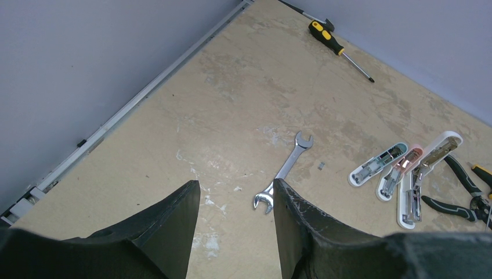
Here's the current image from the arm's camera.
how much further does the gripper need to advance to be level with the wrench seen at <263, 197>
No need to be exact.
approx. 0.12 meters
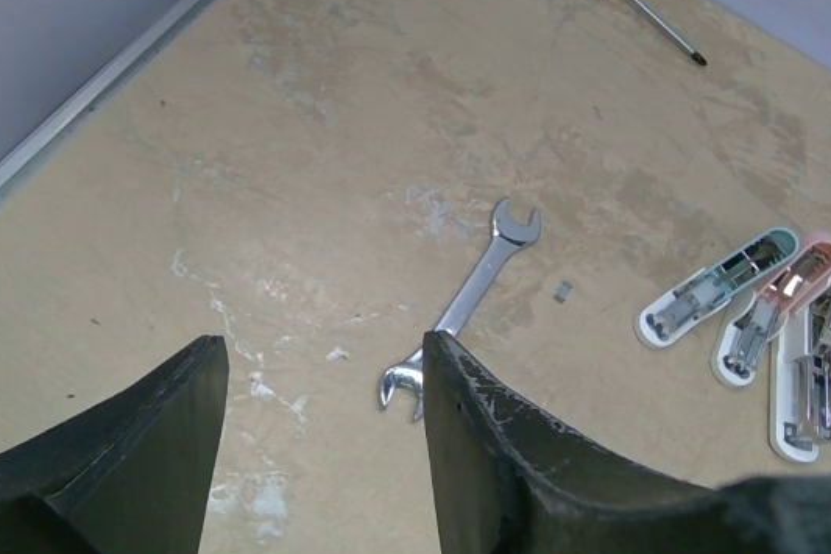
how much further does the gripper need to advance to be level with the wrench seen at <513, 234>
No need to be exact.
approx. 0.22 meters
